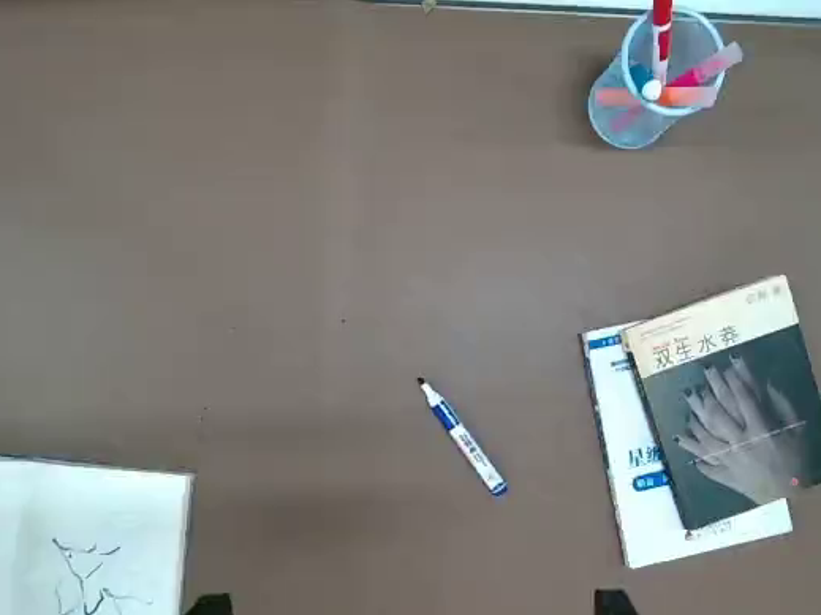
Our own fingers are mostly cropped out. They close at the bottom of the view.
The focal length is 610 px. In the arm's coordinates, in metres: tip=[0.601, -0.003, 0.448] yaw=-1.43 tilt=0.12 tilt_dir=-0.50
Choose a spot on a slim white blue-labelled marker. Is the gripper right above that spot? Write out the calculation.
Slim white blue-labelled marker: at (467, 441)
Where the gripper would land: (414, 427)
Error right in the picture ≈ 0.051 m
Error up in the picture ≈ -0.013 m
Picture right, in the arm's axes = (cos(yaw), sin(yaw)) = (cos(-1.43), sin(-1.43)) = (0.140, -0.990)
Picture up, in the arm's axes = (-sin(yaw), cos(yaw)) = (0.990, 0.140)
Move = error right · picture right + error up · picture up = 0.051 · (0.140, -0.990) + (-0.013) · (0.990, 0.140) = (-0.006, -0.052) m
Goal = tip + move = (0.601, -0.003) + (-0.006, -0.052) = (0.595, -0.055) m
Distance to move = √((-0.006)² + (-0.052)²) = 0.052 m
Lined up (within 0.02 m)? 0.052 ≥ 0.02, so no
